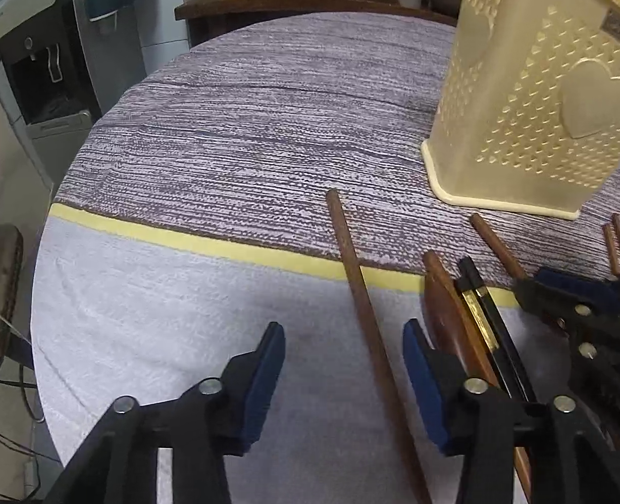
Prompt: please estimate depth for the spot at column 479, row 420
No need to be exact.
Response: Approximately 0.06 meters.

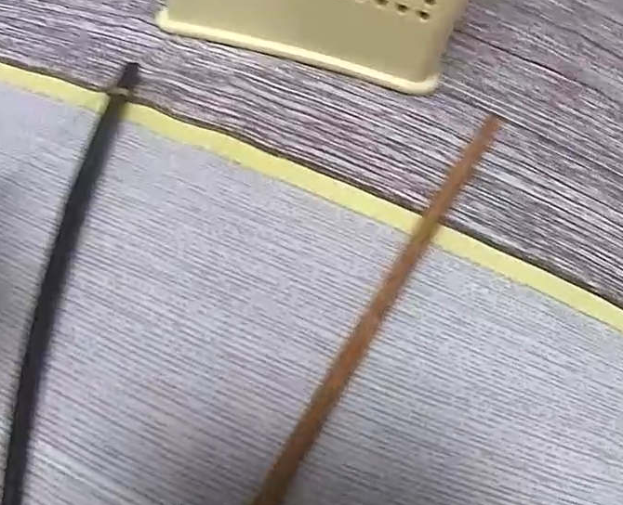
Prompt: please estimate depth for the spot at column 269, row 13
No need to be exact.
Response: Approximately 0.23 meters.

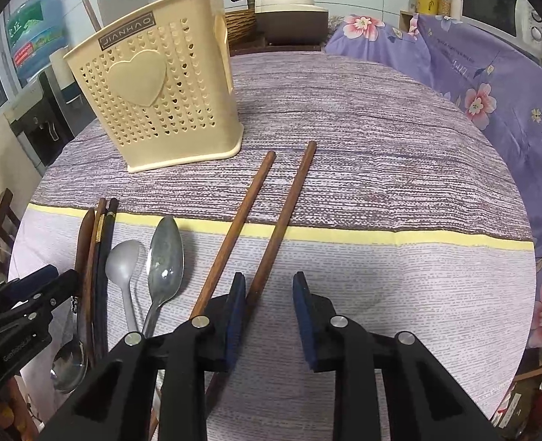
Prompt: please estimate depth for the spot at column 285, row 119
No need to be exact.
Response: Approximately 0.24 meters.

